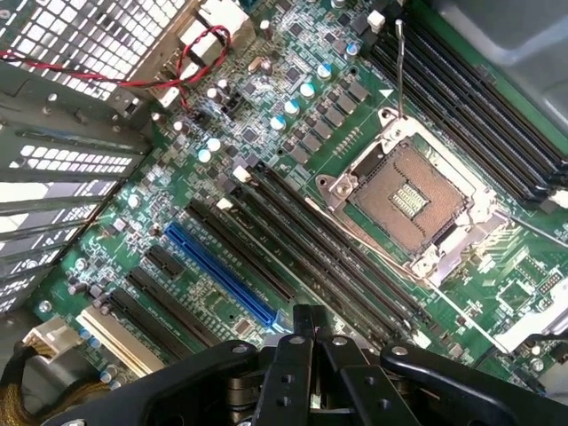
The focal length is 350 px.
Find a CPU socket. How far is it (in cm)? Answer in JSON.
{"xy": [413, 200], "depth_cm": 21.8}
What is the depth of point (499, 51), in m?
0.20
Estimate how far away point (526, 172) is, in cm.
20.7
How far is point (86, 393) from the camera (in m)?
0.23
